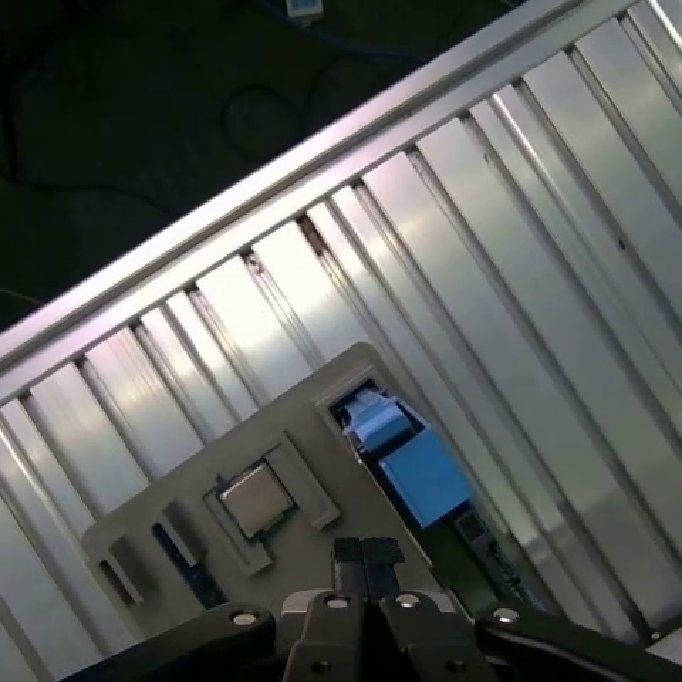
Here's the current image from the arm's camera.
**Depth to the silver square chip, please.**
0.32 meters

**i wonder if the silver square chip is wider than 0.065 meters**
no

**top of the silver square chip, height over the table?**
0.02 meters

